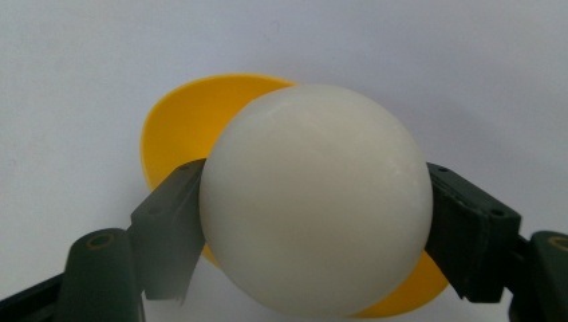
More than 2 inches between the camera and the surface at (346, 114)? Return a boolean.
true

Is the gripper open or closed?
Partly open, around an object

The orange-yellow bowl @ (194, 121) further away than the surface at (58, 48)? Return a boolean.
false

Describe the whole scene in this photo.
A dark gripper has a smooth, round, off-white object between its two fingers. Behind it is a yellow-orange item, partly hidden from view. The background is a plain, pale surface.

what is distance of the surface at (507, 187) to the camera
~5.9 inches

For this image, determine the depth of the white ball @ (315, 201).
~2.6 inches

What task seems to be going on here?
The gripper seems to be picking up or placing a round white object over a yellow item.

